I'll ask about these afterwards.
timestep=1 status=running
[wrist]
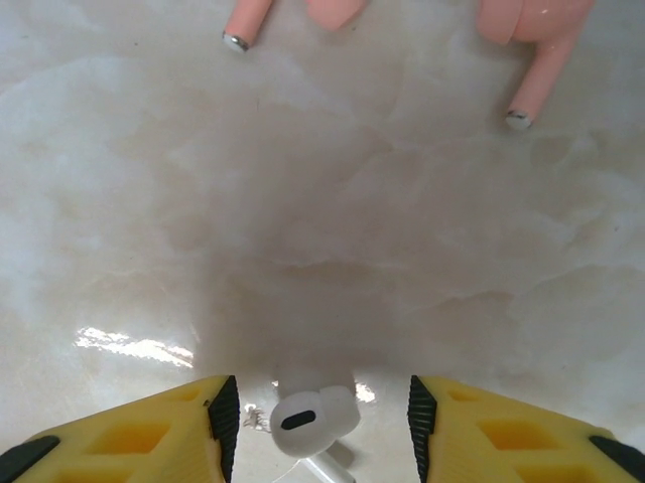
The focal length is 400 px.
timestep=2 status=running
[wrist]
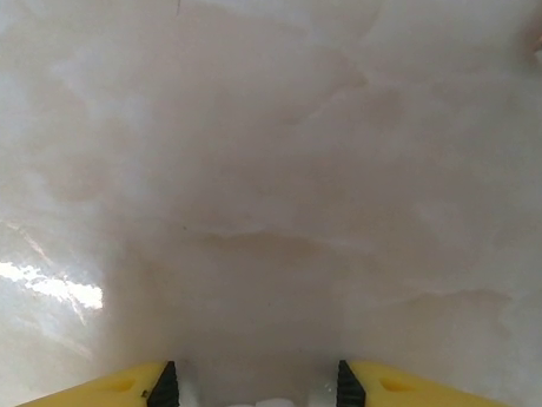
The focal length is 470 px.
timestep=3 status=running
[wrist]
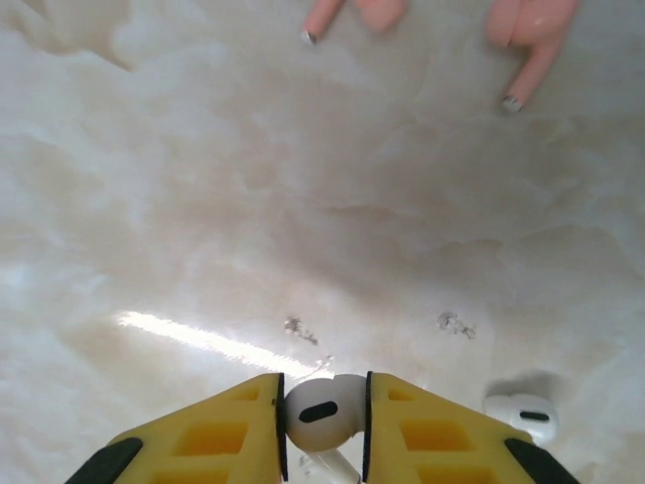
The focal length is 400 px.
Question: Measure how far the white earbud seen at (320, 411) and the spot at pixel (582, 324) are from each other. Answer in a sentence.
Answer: That's roughly 9.7 cm.

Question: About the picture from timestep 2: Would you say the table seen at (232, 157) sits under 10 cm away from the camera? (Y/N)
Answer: Y

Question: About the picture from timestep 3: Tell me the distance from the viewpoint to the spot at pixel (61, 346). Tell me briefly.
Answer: Estimated at 15.3 cm.

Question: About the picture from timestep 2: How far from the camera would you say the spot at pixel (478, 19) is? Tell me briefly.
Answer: 7.5 cm or so.

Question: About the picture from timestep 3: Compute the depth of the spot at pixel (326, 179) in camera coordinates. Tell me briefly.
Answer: About 13.1 cm from the camera.

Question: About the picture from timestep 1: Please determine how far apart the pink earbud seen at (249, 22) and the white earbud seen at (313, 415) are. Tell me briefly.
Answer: Just about 9.0 cm.

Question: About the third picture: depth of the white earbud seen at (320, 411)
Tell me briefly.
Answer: 9.0 cm.

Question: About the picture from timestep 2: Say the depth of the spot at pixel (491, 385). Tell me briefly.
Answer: 9.3 cm or so.

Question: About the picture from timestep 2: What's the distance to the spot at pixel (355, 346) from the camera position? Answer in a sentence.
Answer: I'd estimate 9.1 cm.

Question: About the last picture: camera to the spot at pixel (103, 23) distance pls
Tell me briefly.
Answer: Roughly 12.9 cm.

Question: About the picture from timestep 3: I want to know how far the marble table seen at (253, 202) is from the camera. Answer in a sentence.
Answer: The marble table seen at (253, 202) sits about 13.5 cm away.

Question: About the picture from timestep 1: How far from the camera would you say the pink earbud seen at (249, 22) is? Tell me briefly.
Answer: 8.4 cm or so.

